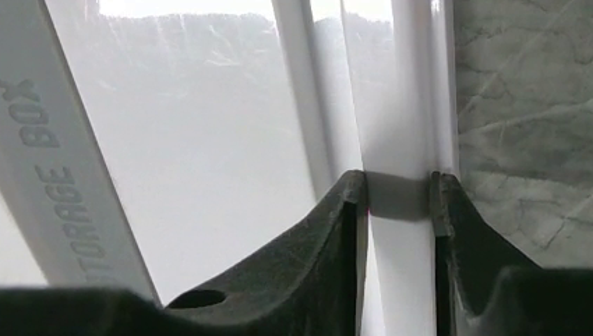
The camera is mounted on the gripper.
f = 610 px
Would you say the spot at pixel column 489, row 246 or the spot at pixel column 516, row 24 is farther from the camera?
The spot at pixel column 516, row 24.
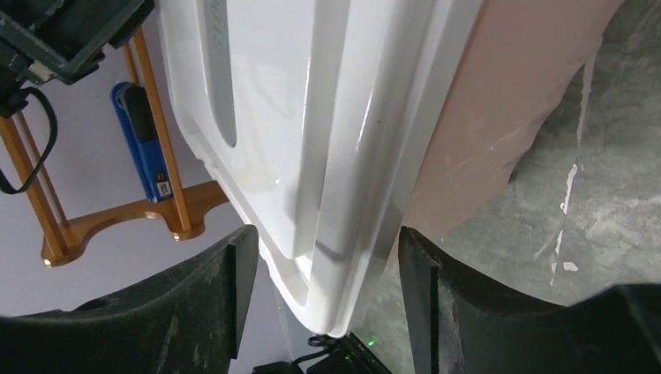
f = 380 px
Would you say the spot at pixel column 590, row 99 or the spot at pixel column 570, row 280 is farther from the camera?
The spot at pixel column 570, row 280.
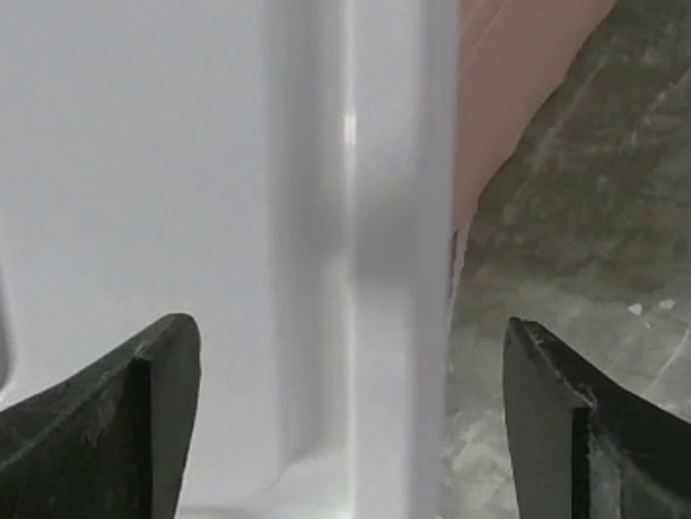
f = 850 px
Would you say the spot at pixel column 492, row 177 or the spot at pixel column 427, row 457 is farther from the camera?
The spot at pixel column 492, row 177.
